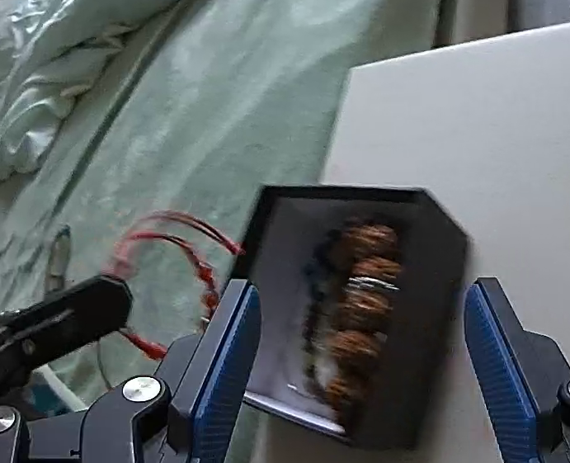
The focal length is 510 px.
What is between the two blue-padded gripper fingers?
An open black box
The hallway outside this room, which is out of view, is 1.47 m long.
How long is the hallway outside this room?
The hallway is 1.47 m long.
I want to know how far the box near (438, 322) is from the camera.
226 mm
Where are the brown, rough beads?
The brown beads are in the open black box.
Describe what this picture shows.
A gripper with blue-padded fingers is positioned around an open black box holding brown, rough beads, with a white surface to the right and pale green fabric behind.
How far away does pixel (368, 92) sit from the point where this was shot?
343 mm
